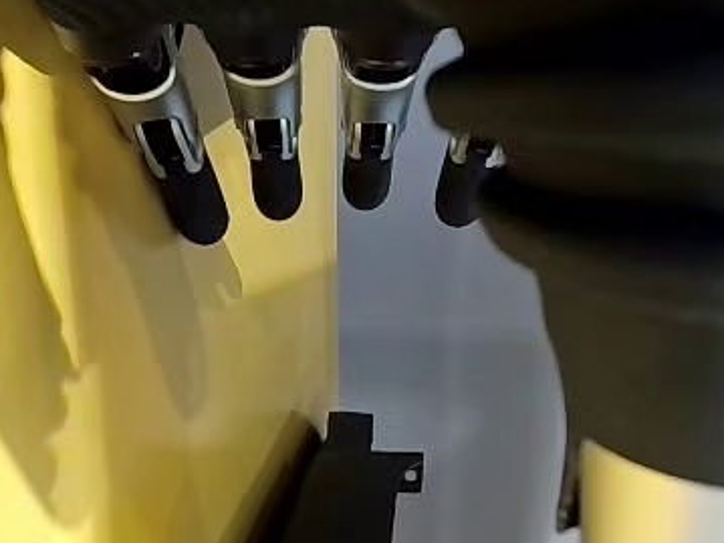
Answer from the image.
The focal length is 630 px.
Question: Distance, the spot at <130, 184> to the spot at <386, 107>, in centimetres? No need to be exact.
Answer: Best guess: 6 centimetres.

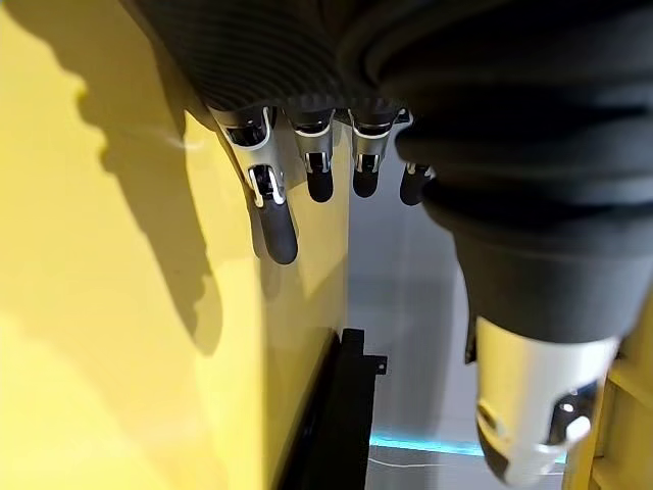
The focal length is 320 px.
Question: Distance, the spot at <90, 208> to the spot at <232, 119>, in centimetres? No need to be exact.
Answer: Best guess: 5 centimetres.

